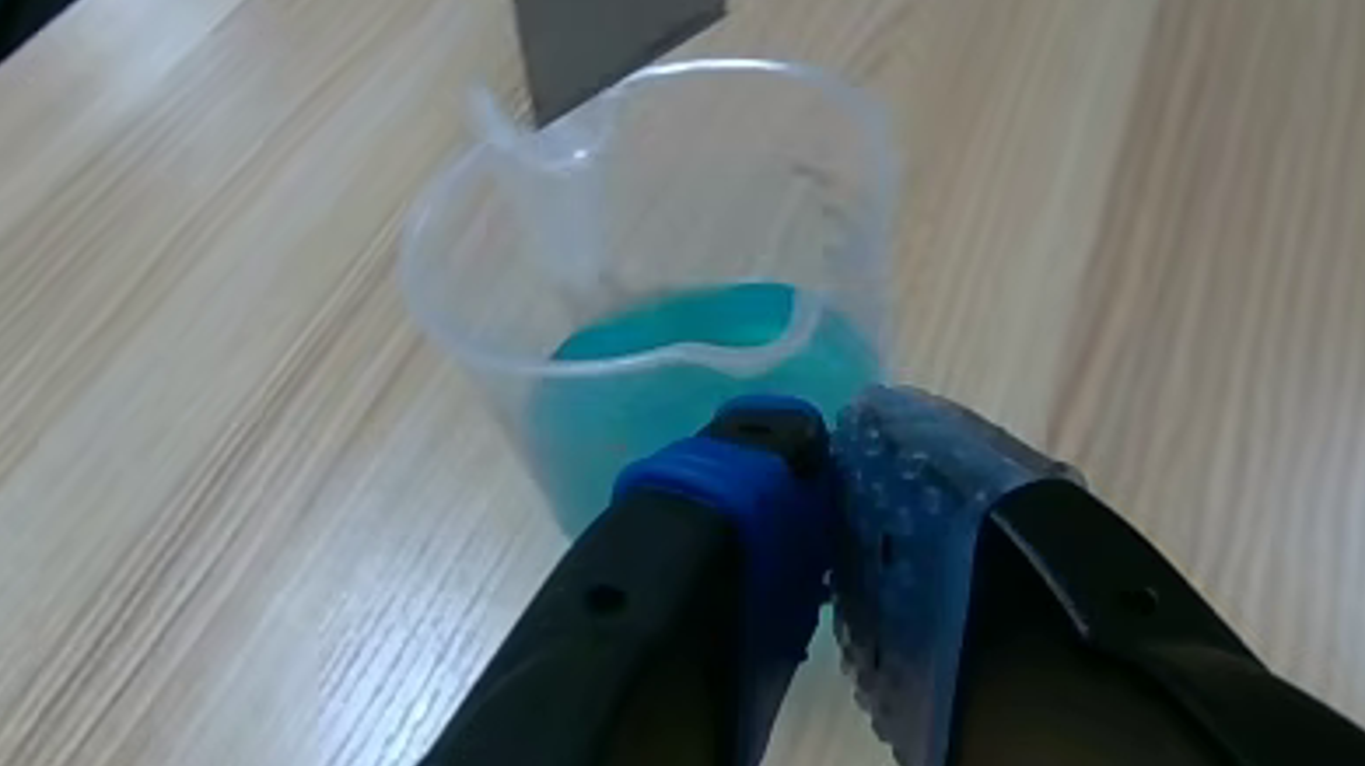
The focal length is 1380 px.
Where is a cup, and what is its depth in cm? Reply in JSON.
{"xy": [666, 253], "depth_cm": 31.8}
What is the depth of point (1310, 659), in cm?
26.7
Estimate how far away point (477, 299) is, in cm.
27.8
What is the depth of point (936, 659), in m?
0.11
